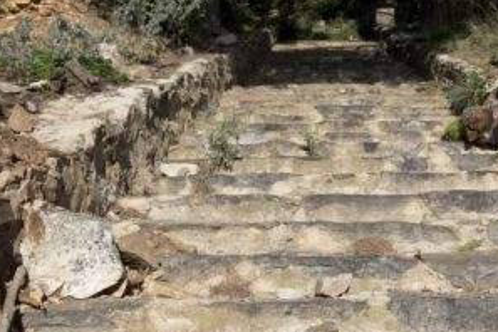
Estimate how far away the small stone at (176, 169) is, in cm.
519.1
